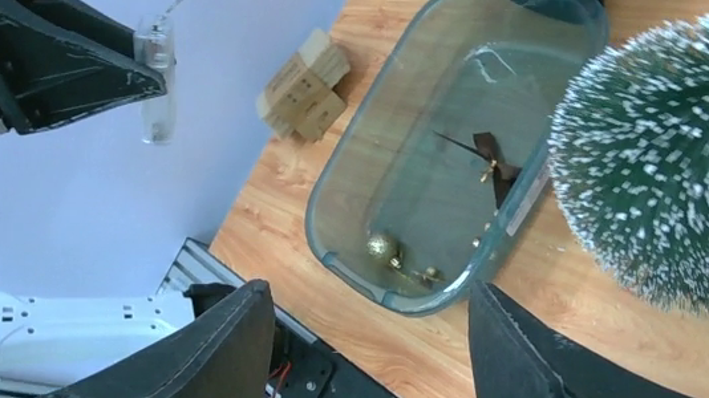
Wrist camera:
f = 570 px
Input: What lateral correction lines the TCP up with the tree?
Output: right 105 mm
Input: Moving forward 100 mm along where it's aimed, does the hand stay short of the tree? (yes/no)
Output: no
